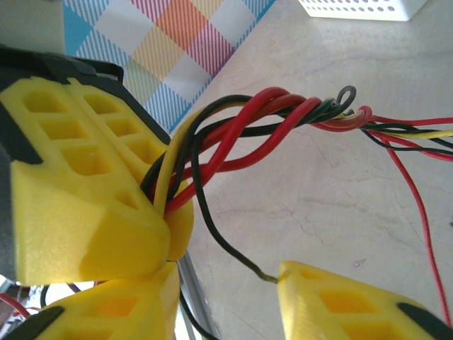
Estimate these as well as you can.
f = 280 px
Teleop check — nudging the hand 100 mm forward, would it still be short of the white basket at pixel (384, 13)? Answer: Yep.
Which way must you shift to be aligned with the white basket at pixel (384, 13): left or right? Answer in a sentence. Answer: From the hand's current position, the white basket at pixel (384, 13) is to the right.
